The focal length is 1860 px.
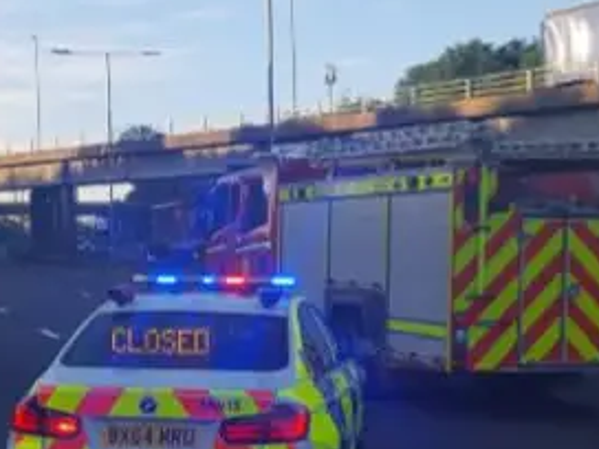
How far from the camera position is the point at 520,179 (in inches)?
728

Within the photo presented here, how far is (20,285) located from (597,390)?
130 feet

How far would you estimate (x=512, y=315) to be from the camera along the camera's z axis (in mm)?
17864

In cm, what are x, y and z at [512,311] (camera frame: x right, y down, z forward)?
(201, 82, 1788)

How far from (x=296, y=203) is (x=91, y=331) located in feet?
38.7

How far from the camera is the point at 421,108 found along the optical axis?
187ft

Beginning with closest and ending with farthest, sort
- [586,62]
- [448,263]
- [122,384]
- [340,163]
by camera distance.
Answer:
[122,384]
[448,263]
[340,163]
[586,62]

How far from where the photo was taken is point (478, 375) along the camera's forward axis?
19.3 meters

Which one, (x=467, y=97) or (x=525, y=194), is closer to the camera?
(x=525, y=194)

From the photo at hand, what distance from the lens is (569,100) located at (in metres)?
48.8

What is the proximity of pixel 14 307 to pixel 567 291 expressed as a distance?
25646 millimetres

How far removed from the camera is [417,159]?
62.0 ft

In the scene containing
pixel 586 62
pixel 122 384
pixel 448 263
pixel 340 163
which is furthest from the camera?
pixel 586 62

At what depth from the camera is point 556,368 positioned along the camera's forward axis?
59.0ft

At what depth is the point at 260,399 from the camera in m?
9.53

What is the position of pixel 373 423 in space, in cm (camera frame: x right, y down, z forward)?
(67, 181, 1708)

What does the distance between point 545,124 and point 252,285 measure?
39.6 meters

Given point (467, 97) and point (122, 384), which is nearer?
point (122, 384)

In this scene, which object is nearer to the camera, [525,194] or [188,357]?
[188,357]

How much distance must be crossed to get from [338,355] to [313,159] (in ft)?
33.0

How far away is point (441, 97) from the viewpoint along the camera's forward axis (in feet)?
193

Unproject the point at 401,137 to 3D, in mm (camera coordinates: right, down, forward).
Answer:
(1148, -979, 21046)

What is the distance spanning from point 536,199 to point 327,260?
3298mm
